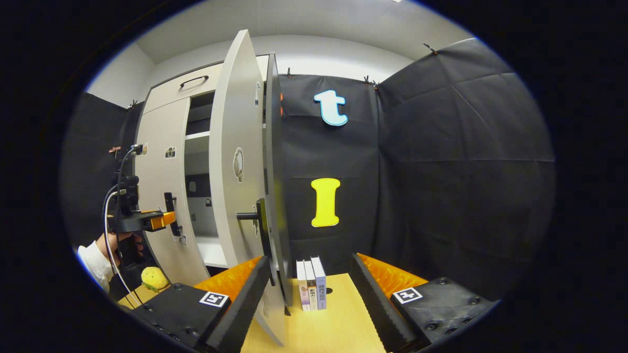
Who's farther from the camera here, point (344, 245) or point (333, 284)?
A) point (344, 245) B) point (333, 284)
A
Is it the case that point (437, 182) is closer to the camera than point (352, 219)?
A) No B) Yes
B
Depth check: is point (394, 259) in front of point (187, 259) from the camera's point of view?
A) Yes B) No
B
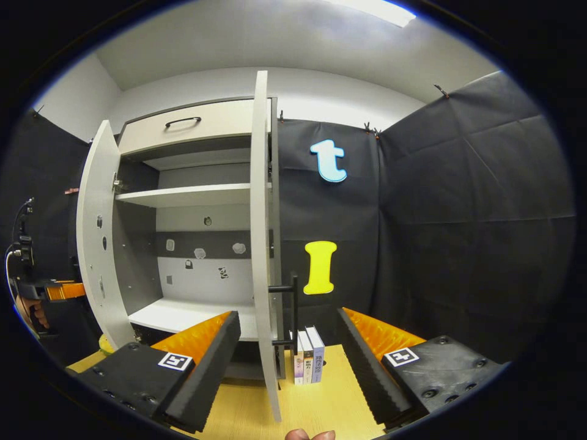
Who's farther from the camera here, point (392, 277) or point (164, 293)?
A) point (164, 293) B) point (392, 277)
B
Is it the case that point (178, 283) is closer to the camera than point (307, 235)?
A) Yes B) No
A
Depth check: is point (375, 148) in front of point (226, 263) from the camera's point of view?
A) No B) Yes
A
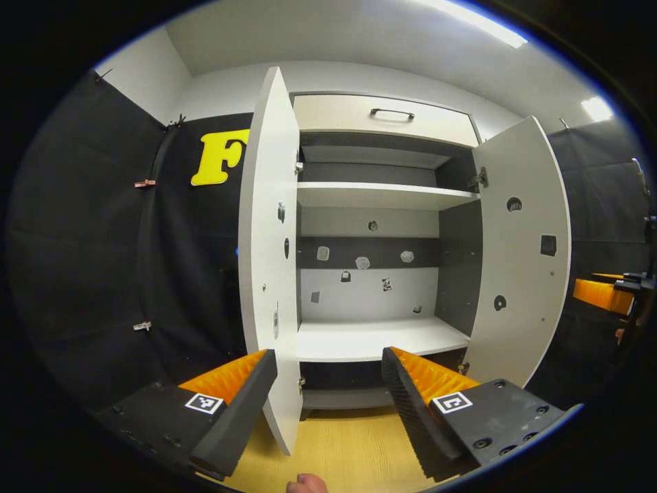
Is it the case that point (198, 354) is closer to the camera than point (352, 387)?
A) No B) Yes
A
